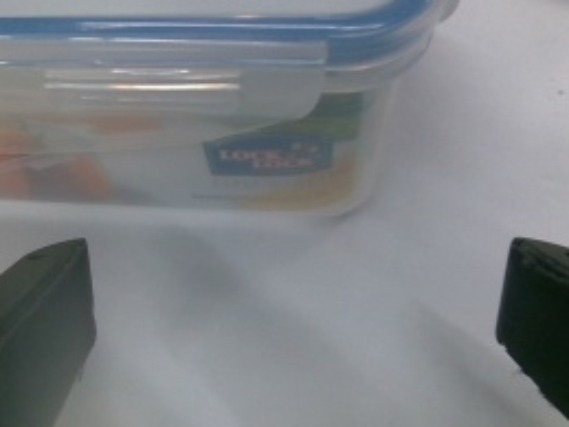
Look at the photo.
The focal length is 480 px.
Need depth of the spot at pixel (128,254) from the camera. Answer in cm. around 13.5 centimeters
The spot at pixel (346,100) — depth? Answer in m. around 0.098 meters
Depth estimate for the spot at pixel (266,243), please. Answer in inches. around 5.3 inches
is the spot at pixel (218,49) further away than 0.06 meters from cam yes
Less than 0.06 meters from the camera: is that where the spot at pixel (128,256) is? no
